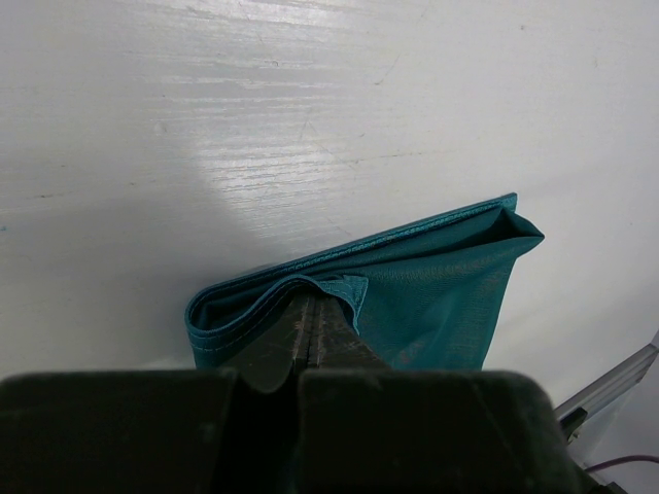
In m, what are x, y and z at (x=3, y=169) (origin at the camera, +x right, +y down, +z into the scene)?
(-0.072, -0.018, 0.087)

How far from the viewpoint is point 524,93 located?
0.17 metres

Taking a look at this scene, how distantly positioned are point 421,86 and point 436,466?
0.434ft

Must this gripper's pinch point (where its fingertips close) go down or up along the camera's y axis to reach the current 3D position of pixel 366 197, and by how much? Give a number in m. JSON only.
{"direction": "up", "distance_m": 0.037}

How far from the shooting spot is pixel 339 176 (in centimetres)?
13.7

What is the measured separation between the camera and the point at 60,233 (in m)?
0.10

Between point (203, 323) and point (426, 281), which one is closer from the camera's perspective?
point (203, 323)

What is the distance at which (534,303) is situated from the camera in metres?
0.28

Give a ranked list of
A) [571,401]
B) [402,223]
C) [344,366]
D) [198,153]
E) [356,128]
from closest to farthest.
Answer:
[344,366] → [198,153] → [356,128] → [402,223] → [571,401]

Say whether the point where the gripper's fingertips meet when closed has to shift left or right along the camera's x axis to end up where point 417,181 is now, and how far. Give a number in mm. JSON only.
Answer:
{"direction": "right", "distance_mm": 39}

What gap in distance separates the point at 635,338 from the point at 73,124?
0.63 metres

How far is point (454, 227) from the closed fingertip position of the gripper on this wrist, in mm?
74

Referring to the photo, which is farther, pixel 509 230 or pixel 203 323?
pixel 509 230

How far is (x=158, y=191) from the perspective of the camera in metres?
0.11

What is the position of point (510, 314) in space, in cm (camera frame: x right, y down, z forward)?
(11.7, 4.1, 26.4)

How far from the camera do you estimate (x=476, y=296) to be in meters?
0.21

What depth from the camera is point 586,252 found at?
0.934 feet

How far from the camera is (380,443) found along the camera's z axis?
3.1cm

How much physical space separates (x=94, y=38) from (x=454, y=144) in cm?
12.5

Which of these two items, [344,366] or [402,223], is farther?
[402,223]

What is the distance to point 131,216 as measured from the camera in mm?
107

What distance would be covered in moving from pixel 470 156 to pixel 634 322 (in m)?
0.44

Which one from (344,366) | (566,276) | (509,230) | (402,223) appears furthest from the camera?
(566,276)

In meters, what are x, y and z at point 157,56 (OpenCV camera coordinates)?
(-0.041, -0.046, 0.093)

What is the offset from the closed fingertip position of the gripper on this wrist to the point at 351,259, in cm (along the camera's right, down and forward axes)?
(1.3, -1.3, 0.6)
